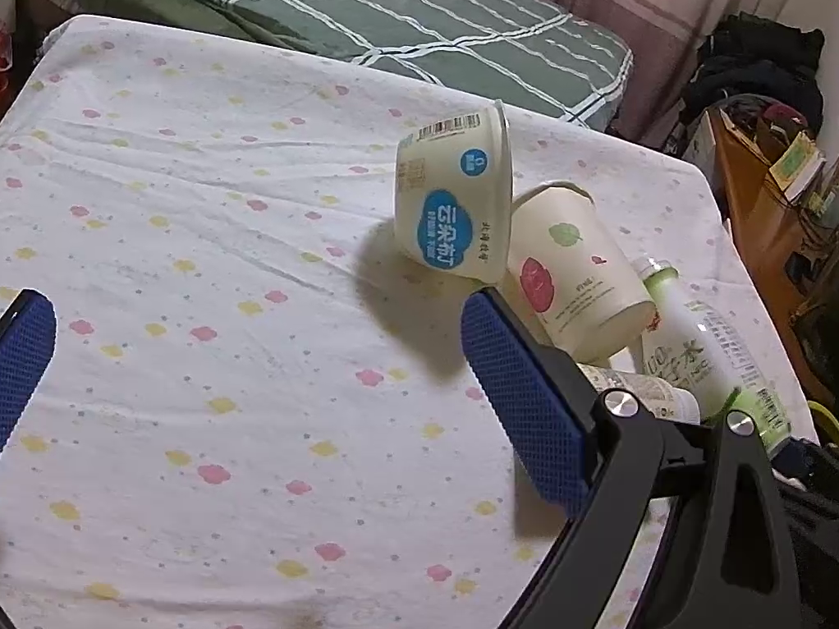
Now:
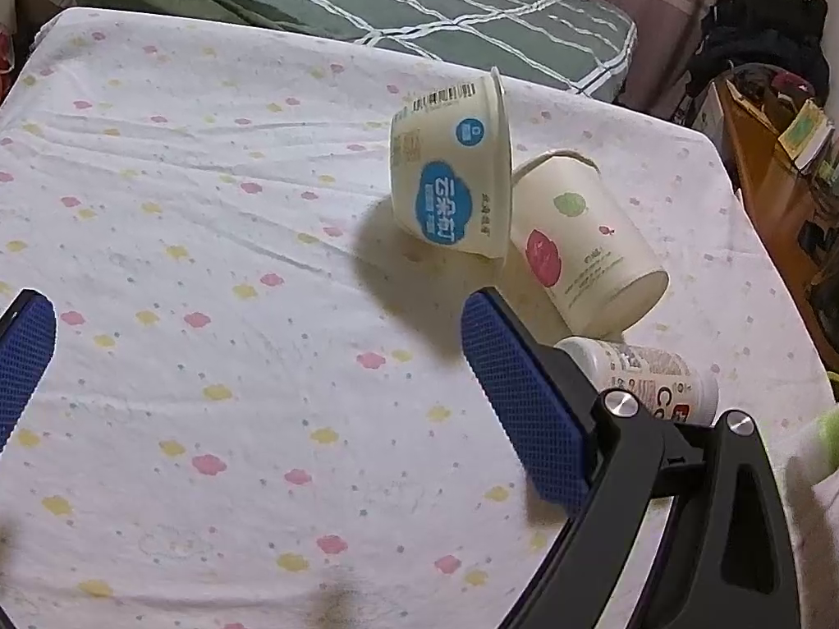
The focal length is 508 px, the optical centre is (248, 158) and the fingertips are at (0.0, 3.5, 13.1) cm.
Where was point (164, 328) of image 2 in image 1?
[171, 341]
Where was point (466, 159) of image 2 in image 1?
[469, 188]
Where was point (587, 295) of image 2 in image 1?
[577, 321]
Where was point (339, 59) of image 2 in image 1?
[344, 81]
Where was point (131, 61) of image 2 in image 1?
[140, 73]
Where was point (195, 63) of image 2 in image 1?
[203, 78]
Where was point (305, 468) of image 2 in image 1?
[305, 479]
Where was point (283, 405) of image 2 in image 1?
[285, 418]
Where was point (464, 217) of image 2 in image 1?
[463, 243]
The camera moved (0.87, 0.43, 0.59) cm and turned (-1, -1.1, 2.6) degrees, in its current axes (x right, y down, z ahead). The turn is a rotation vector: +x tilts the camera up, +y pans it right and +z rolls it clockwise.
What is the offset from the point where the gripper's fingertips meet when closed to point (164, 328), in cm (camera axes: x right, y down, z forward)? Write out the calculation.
Same point in image 1: (171, 341)
Lens distortion: small
Without the rotation = (171, 341) rotated by (1, 1.1, -2.6) degrees = (189, 334)
Parallax in x = 189 - 164 = 25 px
Pixels from centre = 189 - 248 = -59 px
Depth = (focal length * move right - pixels from centre * move ahead) / parallax = (508 * 0.87 - (-59) * 0.59) / 25 = (441.96 - (-34.81)) / 25 = 476.77 / 25 = 19.1 cm
Right of the camera ≈ -3.3 cm
Down from the camera ≈ 6.8 cm
Offset = (right, down, depth) - fingertips = (-3.3, 6.8, 19.1) - (0.0, 3.5, 13.1) = (-3.3, 3.3, 6.0) cm
Is that point where the fingertips would close? no
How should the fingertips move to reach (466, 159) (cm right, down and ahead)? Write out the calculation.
Same point in image 1: (469, 188)
Lens distortion: too large to triangulate
Depth ≈ 19.1 cm
Right of the camera ≈ 8.8 cm
Down from the camera ≈ 0.1 cm
Offset = (right, down, depth) - fingertips = (8.8, 0.1, 19.1) - (0.0, 3.5, 13.1) = (8.8, -3.4, 6.0) cm
Is that point where the fingertips would close? no
